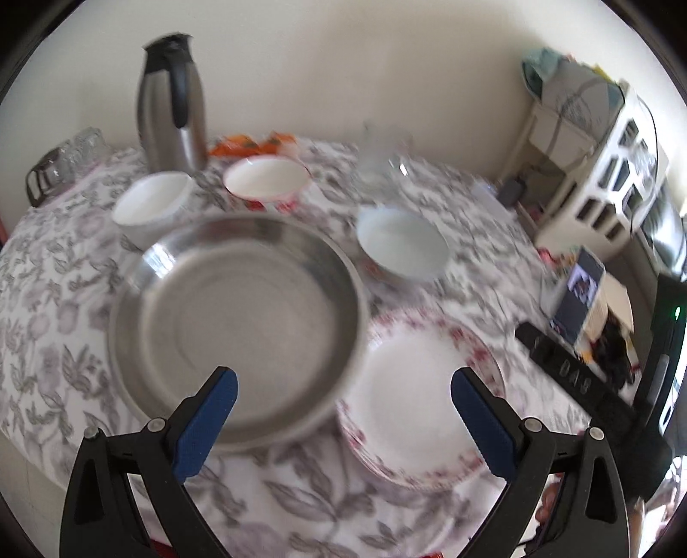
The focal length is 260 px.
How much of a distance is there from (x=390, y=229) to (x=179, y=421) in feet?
1.023

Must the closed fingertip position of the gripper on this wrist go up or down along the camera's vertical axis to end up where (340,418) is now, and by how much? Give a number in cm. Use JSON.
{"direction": "down", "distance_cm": 6.2}

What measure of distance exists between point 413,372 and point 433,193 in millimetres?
366

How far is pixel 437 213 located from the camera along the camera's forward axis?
1.399 ft

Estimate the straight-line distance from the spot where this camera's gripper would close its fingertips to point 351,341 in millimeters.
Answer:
76

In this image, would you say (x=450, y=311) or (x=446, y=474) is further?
(x=450, y=311)

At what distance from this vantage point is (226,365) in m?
0.203

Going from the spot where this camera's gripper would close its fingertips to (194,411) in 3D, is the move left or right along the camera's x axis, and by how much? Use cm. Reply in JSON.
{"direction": "left", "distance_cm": 4.8}

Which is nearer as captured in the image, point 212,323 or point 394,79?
point 212,323

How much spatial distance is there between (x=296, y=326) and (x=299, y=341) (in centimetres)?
1.5

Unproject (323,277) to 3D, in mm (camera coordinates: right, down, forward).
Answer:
(-19, -18, 257)

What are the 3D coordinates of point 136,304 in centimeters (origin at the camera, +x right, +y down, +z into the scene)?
(-19.6, 0.9, 19.5)

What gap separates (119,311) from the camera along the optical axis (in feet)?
0.571

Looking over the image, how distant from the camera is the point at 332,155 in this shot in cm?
48.4

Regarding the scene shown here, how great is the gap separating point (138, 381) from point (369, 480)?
21.2 cm

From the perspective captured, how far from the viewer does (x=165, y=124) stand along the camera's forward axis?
0.278 metres

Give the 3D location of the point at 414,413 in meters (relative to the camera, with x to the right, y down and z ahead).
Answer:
(0.069, 0.114, 0.230)

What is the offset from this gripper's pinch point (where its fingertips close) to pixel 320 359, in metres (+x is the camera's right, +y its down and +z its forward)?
(-0.018, 0.019, 0.089)

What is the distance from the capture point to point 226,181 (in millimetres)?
291

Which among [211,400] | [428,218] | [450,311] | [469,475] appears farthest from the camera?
[428,218]

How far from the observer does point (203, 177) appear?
0.371 m

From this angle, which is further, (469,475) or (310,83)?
(310,83)

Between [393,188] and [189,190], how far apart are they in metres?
0.309

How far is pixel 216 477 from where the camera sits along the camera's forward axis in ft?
0.544

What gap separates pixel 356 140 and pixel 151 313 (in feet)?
1.887

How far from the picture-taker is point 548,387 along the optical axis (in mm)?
268

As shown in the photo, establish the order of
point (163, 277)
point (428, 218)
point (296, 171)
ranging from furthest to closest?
point (428, 218) > point (296, 171) > point (163, 277)
